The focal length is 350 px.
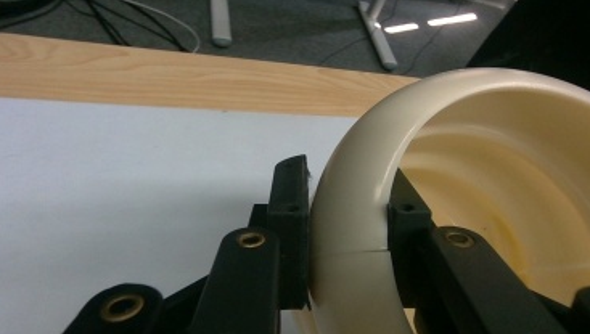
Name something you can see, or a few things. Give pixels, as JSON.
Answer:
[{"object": "cup", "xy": [476, 222]}]

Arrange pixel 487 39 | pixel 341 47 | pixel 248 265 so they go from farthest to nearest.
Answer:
pixel 341 47 → pixel 487 39 → pixel 248 265

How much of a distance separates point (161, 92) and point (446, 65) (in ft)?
5.69

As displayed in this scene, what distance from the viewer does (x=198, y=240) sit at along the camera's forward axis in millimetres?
227

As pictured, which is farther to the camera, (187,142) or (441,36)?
(441,36)

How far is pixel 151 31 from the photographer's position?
129.3 centimetres

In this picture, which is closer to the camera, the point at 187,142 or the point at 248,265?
the point at 248,265

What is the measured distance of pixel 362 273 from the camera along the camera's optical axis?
74mm

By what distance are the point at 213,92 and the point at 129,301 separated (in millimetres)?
295

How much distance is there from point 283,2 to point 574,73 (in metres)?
1.20

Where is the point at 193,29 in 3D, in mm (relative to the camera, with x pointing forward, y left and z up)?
(1363, 391, 531)

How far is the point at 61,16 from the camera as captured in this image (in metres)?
1.21

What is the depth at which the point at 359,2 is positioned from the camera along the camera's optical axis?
1840mm

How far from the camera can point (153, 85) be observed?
12.60 inches

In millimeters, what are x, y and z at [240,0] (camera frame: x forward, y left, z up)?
(1562, 241, 737)

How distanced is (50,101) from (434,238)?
0.28 meters

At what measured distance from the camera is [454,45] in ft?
6.22

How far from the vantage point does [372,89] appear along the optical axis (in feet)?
1.35
